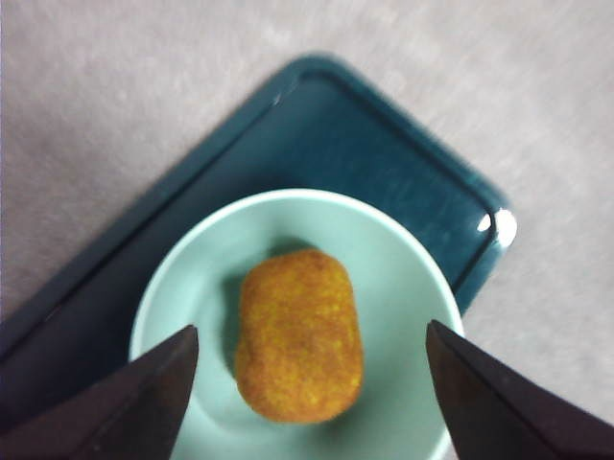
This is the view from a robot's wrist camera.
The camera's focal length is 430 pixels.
Prompt: In the real world, how wide is the golden-brown fruit near (299,349)?
[a] 1.9 inches [b] 8.1 inches [c] 3.1 inches [d] 5.0 inches
Response: a

Prompt: Find the distance between the golden-brown fruit near (299,349) and the camera.
[a] 6.6 inches [b] 4.5 inches [c] 9.8 inches [d] 14.5 inches
Response: a

Prompt: How long is the golden-brown fruit near (299,349) physically?
[a] 2.7 inches [b] 5.8 inches
Response: a

